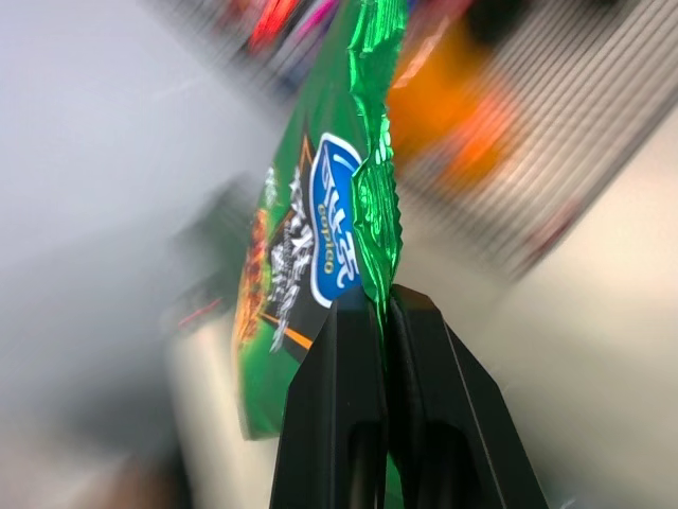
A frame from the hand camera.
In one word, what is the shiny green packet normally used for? packaging
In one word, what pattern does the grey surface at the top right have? stripes
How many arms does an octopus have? eight arms
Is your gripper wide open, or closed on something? closed on a green packet
Depth of the spot at pixel (357, 261) from the viewer? Tell me briefly. Somewhere near 9.5 cm.
